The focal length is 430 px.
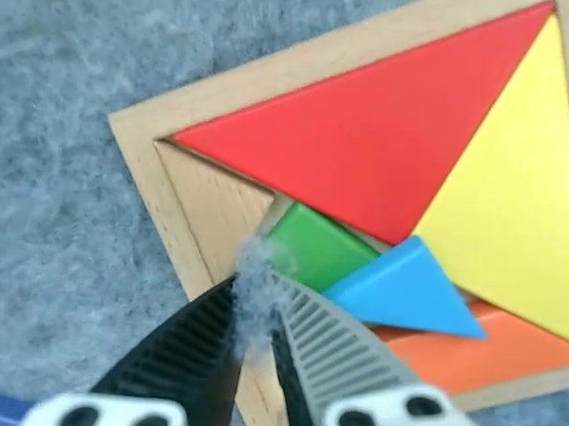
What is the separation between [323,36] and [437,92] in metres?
0.030

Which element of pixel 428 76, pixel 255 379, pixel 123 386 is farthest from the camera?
pixel 255 379

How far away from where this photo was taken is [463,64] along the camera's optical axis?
0.102 meters

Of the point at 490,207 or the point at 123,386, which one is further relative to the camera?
the point at 490,207

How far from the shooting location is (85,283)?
0.133 m

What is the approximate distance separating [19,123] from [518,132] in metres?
0.131

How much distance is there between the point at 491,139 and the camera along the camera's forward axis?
107mm

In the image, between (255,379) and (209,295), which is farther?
(255,379)

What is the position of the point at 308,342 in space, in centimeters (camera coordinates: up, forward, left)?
(-2.8, 9.4, -0.5)

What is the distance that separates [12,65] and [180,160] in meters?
0.051

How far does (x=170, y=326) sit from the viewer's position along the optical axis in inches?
3.83

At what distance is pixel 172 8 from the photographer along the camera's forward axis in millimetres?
108

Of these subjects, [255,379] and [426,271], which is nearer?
[426,271]

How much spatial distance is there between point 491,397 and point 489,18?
0.357ft

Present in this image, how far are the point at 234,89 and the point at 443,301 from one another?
0.252ft

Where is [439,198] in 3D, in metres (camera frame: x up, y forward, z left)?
(0.004, 0.113, -0.040)

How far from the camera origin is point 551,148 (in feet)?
0.354

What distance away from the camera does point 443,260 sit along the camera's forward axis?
0.387 feet

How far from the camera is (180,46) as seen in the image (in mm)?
111

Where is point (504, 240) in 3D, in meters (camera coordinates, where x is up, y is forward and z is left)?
(-0.007, 0.116, -0.059)

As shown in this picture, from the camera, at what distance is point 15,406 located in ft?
0.472

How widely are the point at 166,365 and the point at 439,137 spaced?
0.271 ft

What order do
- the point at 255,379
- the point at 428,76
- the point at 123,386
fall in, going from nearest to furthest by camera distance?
the point at 123,386 < the point at 428,76 < the point at 255,379
